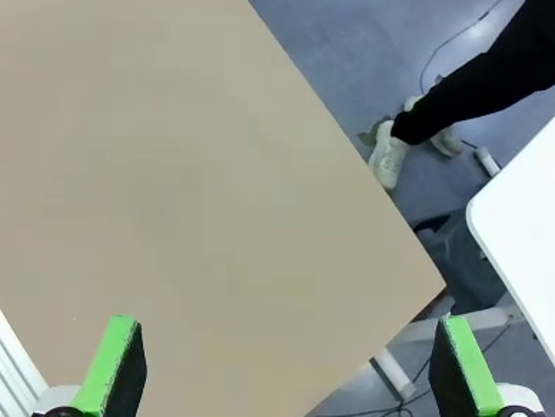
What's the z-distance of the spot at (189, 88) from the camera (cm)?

Estimated at 79.0 cm.

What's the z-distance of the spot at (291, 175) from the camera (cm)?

Estimated at 80.9 cm.

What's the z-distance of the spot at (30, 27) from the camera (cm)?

Estimated at 72.5 cm.

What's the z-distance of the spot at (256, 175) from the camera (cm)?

Estimated at 78.8 cm.

